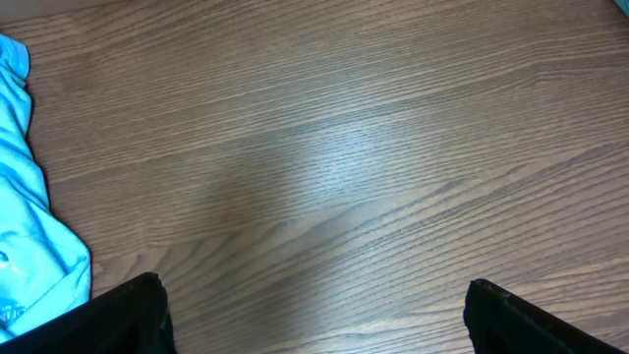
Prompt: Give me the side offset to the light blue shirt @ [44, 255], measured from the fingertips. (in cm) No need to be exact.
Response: 25 left

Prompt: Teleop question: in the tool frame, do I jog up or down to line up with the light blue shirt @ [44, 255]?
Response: down

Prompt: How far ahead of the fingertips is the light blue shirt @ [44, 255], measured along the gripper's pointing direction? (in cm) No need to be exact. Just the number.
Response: 16

